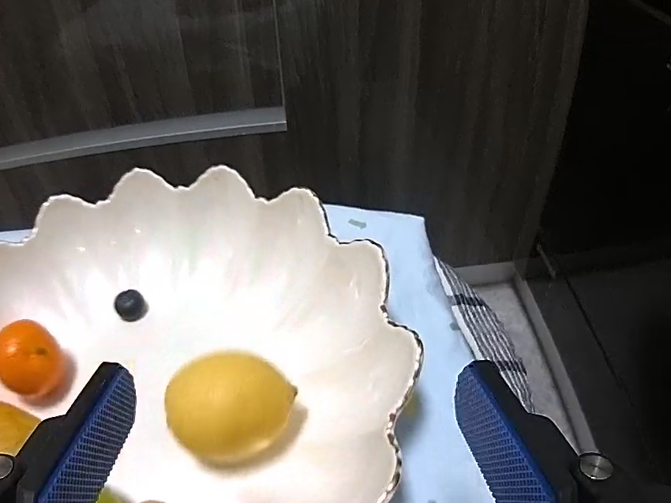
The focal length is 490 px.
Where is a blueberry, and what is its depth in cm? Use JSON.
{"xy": [130, 305], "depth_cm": 30.2}
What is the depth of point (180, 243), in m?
0.319
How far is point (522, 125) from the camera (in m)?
0.653
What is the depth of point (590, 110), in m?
0.534
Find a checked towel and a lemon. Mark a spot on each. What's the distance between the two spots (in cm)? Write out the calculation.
Checked towel: at (485, 331), depth ≈ 29.0 cm
Lemon: at (229, 406), depth ≈ 20.4 cm
Offset across the image ≈ 15.1 cm
Depth offset = 29.0 − 20.4 = 8.6 cm
Distance = √(offset across the image² + depth offset²) = √(15.1² + 8.6²) = 17.4 cm
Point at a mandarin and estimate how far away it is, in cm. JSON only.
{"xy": [28, 356], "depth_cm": 24.8}
